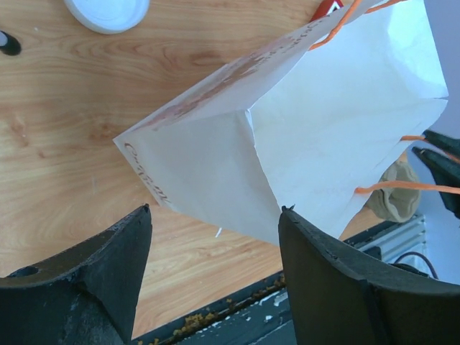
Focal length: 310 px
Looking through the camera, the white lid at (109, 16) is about 349 millimeters away.
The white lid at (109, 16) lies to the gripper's left.
